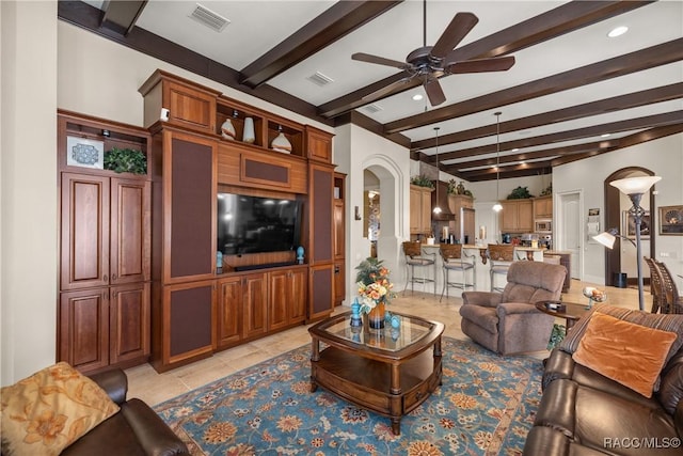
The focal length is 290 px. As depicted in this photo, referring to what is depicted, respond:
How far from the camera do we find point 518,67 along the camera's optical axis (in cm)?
395

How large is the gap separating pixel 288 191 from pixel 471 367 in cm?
312

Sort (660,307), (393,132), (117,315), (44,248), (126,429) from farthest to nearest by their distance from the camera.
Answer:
(393,132)
(660,307)
(117,315)
(44,248)
(126,429)

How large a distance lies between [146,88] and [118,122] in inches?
19.8

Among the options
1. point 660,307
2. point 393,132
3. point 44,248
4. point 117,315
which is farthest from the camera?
point 393,132

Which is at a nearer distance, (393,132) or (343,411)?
(343,411)

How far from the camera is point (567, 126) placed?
20.3 feet

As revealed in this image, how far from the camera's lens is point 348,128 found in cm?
547

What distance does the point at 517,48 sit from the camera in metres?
3.18

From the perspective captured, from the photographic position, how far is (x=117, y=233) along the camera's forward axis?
9.64 feet

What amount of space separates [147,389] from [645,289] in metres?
9.93

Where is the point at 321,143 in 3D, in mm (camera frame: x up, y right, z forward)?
(1353, -317, 4695)

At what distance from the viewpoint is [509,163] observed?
9031mm

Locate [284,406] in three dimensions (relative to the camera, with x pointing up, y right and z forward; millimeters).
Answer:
(-1459, -467, 2395)

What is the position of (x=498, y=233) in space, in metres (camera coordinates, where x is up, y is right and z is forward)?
(-0.19, 5.71, 10.62)

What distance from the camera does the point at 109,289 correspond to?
2.88m

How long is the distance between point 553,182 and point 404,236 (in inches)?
212

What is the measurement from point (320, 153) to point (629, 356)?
4069 millimetres

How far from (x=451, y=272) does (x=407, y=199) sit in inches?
78.3

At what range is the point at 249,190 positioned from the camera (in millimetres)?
3988

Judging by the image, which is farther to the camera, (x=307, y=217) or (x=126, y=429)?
(x=307, y=217)

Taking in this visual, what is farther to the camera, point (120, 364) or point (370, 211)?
point (370, 211)

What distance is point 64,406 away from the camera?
1.37 m
